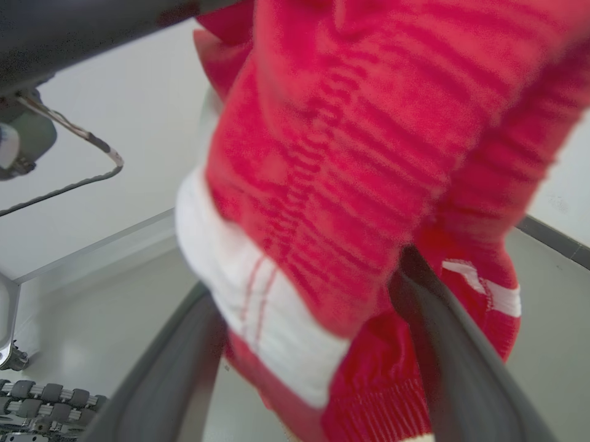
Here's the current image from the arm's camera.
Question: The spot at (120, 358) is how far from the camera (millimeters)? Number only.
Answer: 632

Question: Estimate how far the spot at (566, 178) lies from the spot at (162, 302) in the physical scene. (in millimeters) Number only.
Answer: 871

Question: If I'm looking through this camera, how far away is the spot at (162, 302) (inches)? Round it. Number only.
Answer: 29

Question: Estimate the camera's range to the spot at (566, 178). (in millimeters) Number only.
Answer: 527

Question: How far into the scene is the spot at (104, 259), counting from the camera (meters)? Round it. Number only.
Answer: 0.86

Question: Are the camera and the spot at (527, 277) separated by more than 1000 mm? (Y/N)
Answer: N

